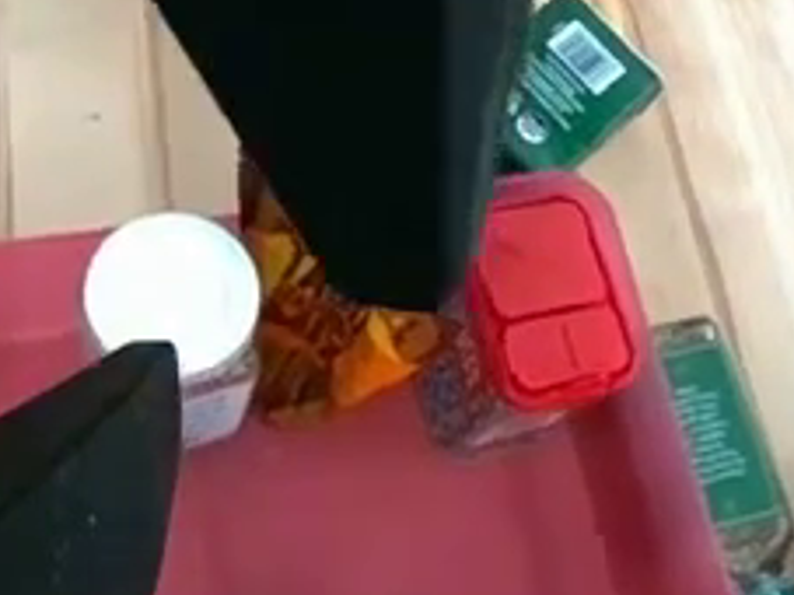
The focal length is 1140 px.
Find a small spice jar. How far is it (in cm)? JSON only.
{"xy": [169, 288], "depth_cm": 28.8}
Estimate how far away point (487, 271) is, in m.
0.345
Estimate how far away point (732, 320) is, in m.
0.457
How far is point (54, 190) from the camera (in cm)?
41.0
